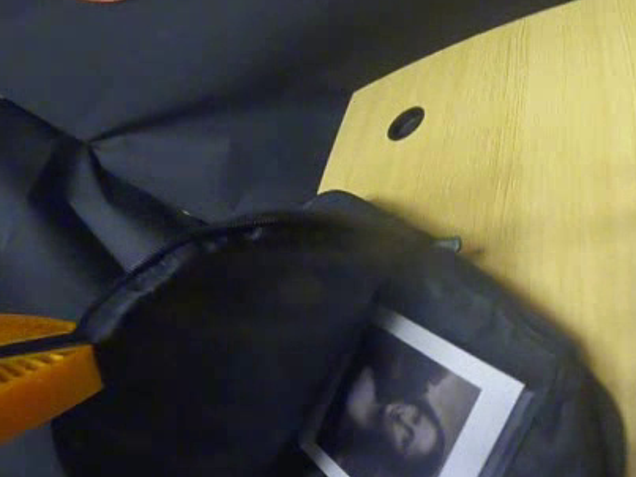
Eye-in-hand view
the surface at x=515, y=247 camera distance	0.39 meters
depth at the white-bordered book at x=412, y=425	0.33 meters
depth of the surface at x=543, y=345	0.29 meters
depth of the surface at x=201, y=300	0.26 meters
